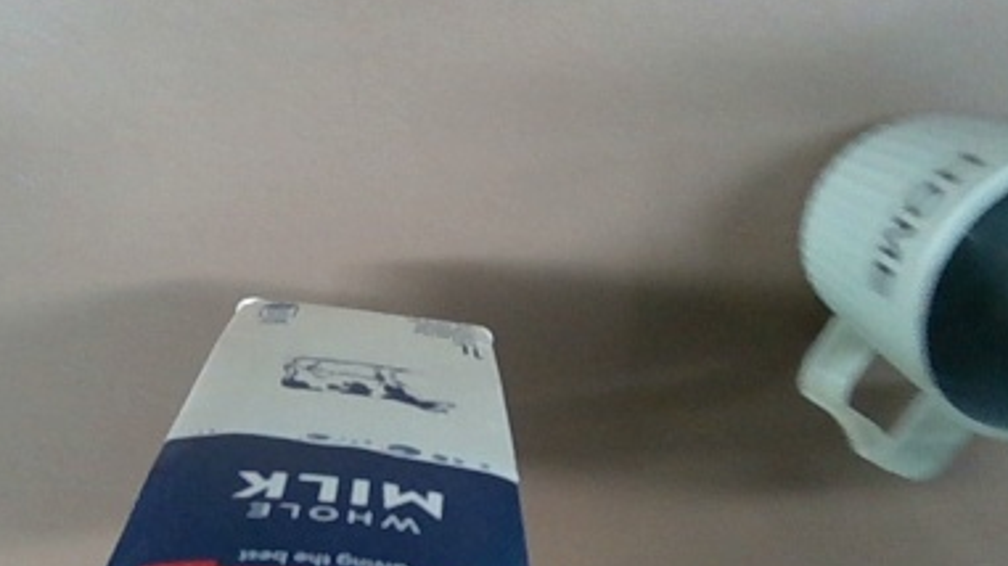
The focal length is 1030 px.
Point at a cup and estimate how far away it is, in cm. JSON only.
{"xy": [980, 255], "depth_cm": 35.5}
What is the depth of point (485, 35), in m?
0.342
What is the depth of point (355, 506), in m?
0.175
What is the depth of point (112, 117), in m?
0.357
